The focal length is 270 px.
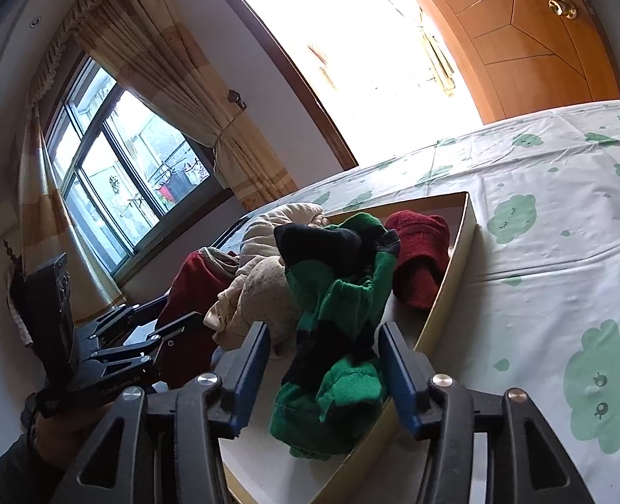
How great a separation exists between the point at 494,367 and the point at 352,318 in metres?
0.081

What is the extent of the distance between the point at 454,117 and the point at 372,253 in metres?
2.884

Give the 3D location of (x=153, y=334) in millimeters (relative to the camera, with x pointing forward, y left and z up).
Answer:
(178, 125, -64)

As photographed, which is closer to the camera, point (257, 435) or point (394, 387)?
point (394, 387)

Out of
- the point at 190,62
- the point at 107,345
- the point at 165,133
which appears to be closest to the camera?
the point at 107,345

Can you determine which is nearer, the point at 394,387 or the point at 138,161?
the point at 394,387

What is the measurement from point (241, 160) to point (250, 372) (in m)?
1.191

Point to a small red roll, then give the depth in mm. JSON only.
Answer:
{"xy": [419, 255], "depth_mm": 157}

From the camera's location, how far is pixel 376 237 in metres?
0.146

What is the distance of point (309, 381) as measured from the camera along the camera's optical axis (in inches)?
4.43

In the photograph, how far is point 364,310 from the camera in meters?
0.119

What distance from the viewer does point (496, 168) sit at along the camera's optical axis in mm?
249

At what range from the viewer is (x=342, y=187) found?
0.520 meters

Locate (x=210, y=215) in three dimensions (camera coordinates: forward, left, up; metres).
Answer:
(1.349, 0.534, 0.194)

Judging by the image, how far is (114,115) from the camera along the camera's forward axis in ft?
4.064

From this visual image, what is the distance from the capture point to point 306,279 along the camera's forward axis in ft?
0.460

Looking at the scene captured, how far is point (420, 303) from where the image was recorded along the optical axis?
0.143 metres

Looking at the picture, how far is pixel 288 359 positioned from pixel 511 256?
0.188 meters
